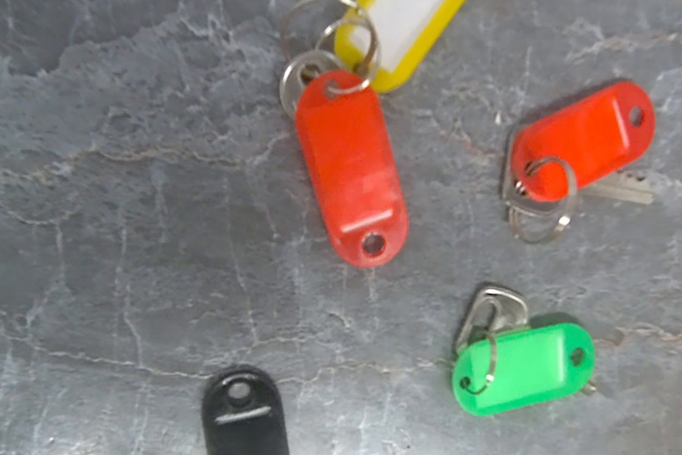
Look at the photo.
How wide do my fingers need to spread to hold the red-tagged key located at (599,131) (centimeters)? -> Approximately 2.2 cm
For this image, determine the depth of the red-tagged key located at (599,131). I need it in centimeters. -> Approximately 16.5 cm
